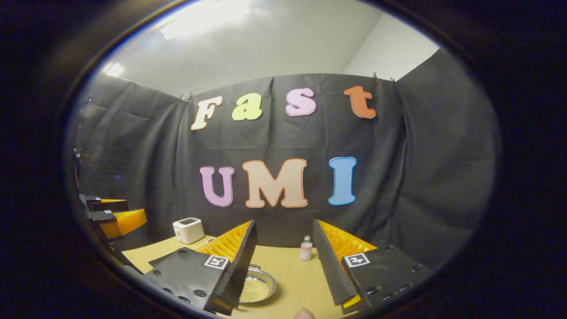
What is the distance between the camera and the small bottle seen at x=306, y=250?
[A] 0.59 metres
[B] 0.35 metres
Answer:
[A] 0.59 metres
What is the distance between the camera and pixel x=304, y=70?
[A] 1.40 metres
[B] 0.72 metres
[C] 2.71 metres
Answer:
[A] 1.40 metres
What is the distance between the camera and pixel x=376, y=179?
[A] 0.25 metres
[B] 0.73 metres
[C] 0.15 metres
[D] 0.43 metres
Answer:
[B] 0.73 metres
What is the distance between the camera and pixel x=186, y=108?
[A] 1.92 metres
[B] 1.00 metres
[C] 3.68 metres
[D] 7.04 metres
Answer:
[B] 1.00 metres
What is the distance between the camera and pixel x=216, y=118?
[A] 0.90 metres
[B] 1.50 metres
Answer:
[A] 0.90 metres
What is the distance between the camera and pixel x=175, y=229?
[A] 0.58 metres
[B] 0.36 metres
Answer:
[A] 0.58 metres
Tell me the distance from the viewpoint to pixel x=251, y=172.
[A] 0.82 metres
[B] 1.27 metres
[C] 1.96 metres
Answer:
[A] 0.82 metres
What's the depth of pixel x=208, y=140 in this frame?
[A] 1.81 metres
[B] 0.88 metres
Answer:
[B] 0.88 metres
